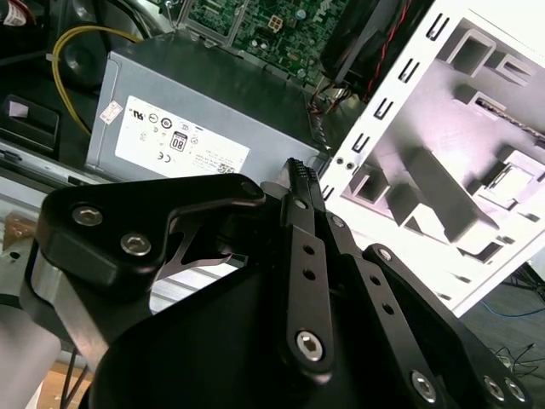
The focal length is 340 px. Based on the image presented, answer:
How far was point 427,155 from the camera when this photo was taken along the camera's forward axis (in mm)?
356

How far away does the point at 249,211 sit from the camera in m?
0.110

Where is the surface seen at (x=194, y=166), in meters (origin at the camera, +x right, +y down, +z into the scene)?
(-0.050, -0.024, 0.219)

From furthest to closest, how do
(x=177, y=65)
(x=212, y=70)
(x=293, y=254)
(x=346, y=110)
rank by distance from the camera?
(x=346, y=110) > (x=212, y=70) > (x=177, y=65) > (x=293, y=254)

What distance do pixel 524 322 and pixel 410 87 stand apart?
2.149m

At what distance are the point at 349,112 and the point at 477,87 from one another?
6.42 inches

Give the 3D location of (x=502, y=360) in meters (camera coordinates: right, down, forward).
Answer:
(1.342, 0.914, 1.935)

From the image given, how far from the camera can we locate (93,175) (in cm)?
21.9

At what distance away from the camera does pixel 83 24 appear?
31.3 cm

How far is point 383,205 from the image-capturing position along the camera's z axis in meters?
0.413

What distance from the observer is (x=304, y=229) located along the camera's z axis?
10.5 cm

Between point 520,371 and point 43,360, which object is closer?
point 43,360

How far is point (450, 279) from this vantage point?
478 millimetres

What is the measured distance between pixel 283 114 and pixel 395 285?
0.526ft

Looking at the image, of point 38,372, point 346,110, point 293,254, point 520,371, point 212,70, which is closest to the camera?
point 293,254

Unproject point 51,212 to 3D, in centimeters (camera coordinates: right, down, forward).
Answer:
(-4.7, 0.2, 7.1)

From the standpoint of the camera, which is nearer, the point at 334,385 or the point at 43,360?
the point at 334,385

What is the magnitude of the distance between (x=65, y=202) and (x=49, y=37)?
12.91 inches

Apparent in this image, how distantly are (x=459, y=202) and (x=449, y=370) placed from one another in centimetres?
22.5

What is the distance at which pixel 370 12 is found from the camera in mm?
186

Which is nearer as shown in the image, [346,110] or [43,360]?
[346,110]

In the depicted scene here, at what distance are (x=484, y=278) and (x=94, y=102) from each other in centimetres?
54.1

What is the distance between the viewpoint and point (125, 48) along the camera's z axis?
0.646 ft
